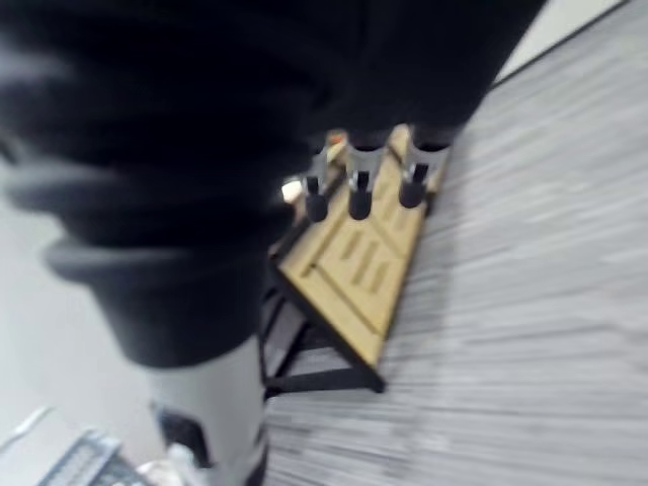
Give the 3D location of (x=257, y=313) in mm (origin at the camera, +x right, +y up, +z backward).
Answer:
(-14, -14, -72)

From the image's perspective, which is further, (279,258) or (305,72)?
(279,258)

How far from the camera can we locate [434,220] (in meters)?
1.210

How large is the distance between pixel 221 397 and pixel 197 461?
0.062 feet

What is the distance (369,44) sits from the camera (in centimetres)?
5.6

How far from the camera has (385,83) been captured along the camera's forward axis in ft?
0.215

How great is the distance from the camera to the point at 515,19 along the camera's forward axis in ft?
0.197

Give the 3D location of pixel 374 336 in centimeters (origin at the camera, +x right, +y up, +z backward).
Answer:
(16.4, -23.0, -86.2)

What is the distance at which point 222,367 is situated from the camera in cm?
6.7

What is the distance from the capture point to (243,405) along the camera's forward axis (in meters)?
0.075

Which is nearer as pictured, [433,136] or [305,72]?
[305,72]

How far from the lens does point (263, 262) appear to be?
0.220 ft

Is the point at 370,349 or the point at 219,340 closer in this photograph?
the point at 219,340

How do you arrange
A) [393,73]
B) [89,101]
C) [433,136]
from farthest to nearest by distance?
[433,136], [393,73], [89,101]

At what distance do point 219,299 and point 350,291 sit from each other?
83.1 centimetres

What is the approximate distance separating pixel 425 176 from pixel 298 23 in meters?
0.117

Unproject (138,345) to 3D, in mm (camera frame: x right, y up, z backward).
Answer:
(-36, -18, -62)

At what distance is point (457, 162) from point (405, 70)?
159.5cm

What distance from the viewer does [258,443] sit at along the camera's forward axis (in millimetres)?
86

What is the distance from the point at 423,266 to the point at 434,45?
104.0 cm

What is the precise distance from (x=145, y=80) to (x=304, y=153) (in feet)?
0.096

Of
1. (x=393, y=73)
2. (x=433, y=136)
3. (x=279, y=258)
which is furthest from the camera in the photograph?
(x=279, y=258)

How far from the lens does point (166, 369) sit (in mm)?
64
